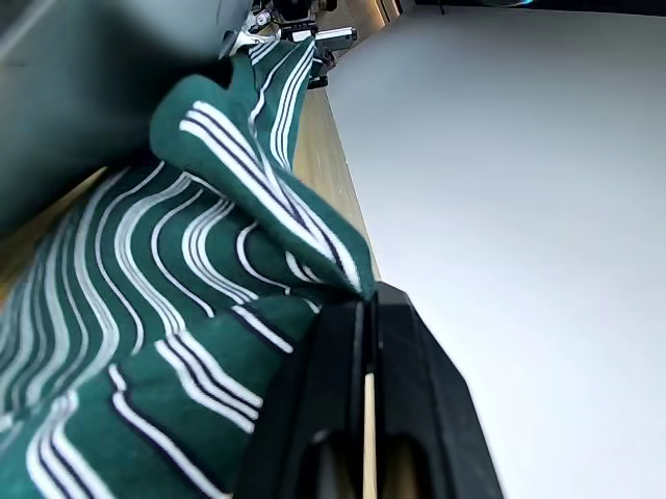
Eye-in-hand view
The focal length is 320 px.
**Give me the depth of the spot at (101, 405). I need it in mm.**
108mm.

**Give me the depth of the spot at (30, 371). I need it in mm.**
130mm.

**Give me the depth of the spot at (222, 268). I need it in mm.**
124mm.

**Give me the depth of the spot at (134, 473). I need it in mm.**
88mm.

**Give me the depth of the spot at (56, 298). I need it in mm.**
145mm.

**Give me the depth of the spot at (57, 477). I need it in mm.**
94mm.

